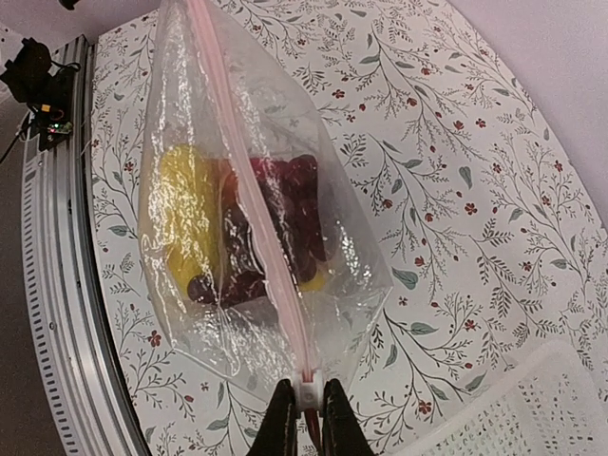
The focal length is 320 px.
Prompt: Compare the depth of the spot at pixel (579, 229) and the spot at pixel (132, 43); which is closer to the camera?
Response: The spot at pixel (579, 229) is closer to the camera.

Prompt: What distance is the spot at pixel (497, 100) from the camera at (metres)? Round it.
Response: I'd estimate 0.42 m.

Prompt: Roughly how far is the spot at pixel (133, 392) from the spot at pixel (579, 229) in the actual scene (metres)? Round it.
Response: 0.64 m or so.

